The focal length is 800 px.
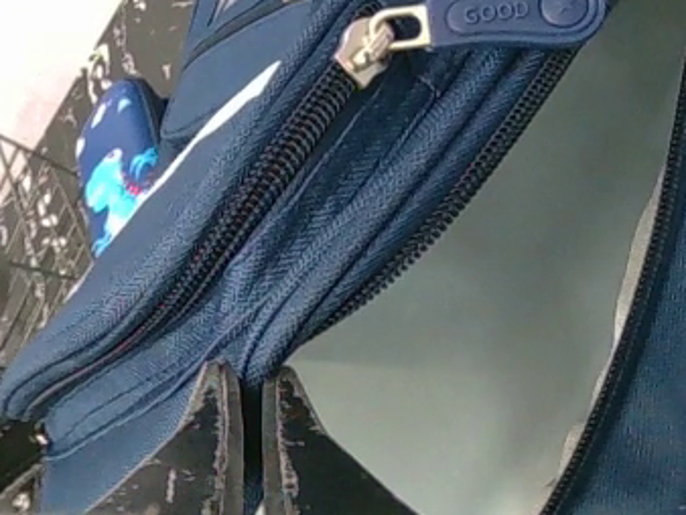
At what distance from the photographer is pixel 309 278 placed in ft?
0.432

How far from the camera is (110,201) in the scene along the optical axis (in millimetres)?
568

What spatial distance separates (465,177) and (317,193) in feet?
0.081

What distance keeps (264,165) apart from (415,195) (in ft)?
0.083

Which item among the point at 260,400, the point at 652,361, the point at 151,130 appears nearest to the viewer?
the point at 260,400

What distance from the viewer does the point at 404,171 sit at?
132 mm

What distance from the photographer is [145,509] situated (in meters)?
0.081

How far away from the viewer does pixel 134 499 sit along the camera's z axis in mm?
85

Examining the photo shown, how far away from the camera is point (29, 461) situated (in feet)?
1.066

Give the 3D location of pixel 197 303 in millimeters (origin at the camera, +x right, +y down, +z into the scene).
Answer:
(-26, 8, 142)

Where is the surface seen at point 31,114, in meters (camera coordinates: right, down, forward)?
(-0.312, -0.144, 0.773)

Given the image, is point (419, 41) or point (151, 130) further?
point (151, 130)

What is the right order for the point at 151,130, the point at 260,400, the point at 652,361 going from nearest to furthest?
the point at 260,400 < the point at 652,361 < the point at 151,130

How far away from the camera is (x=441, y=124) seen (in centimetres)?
13.4

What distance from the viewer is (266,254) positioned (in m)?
0.136

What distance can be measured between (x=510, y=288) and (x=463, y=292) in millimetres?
14

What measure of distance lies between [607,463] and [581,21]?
0.111 metres

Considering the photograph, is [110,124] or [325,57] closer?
[325,57]

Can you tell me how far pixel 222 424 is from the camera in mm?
111

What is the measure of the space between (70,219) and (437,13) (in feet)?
2.113

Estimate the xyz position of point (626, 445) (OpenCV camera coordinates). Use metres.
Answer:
(0.066, 0.044, 0.193)

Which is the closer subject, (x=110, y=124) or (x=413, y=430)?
(x=413, y=430)

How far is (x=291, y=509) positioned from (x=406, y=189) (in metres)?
0.064
